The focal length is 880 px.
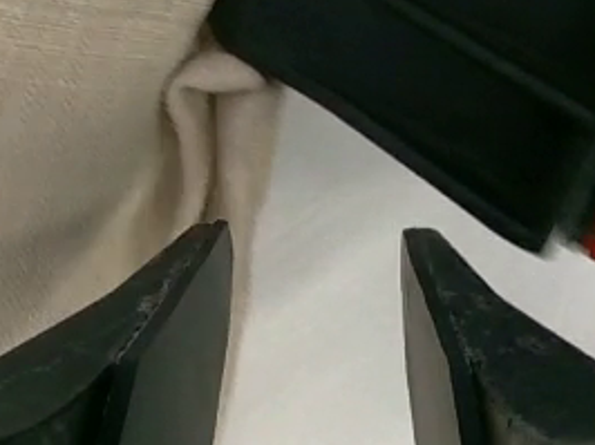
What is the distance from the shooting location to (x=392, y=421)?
0.111ft

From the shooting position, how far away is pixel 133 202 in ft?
0.63

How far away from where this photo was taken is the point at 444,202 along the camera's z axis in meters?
0.24

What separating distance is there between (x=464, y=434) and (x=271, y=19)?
140 mm

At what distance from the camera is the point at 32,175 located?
0.18 meters

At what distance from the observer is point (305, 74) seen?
0.538ft

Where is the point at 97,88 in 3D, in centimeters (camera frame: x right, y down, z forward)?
(-3.9, -2.7, 17.4)

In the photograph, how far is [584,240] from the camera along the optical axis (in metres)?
0.14

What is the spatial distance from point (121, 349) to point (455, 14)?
0.282ft

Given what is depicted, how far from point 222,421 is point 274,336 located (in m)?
0.03

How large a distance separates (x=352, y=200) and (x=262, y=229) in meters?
0.03

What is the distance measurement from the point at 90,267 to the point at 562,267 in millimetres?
155

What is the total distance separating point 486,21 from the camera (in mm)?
146

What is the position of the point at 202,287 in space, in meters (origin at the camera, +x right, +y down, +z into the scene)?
(-0.013, 0.009, 0.123)

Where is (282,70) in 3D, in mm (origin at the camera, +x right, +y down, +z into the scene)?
(-3, -29, 166)

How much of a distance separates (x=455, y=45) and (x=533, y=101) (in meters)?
0.02

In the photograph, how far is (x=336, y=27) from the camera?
15.9cm

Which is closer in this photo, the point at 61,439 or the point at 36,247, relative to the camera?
the point at 61,439

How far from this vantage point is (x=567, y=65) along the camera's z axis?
0.462ft
